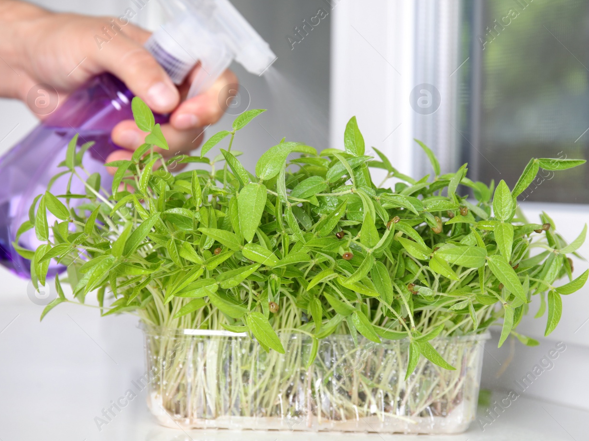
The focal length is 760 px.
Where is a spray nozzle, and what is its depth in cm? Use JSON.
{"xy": [205, 36], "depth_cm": 50.5}
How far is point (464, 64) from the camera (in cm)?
54.7
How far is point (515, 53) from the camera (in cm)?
51.5
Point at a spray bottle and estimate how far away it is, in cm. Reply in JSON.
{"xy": [106, 108], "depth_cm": 54.0}
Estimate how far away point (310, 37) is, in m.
0.605
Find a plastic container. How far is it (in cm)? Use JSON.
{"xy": [314, 387], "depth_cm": 36.9}
